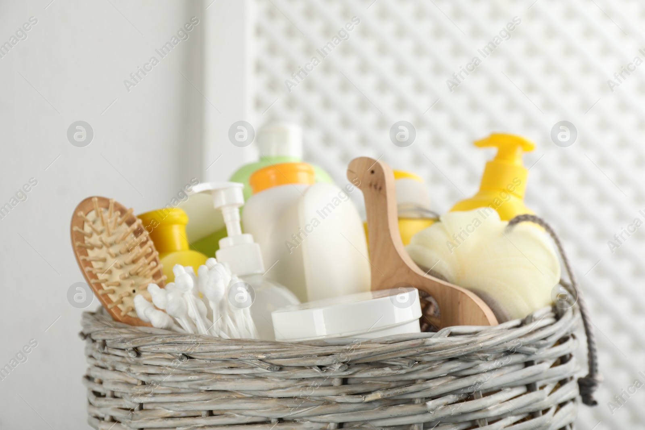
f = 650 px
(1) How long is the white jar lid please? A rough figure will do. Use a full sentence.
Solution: The true length of the white jar lid, not its pixel size, is 7 cm.
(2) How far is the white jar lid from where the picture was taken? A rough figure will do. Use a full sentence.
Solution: The white jar lid appears at a camera distance of 30 cm.
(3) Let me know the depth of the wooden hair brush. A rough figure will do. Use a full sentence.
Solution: The camera sees the wooden hair brush at a depth of 36 cm.
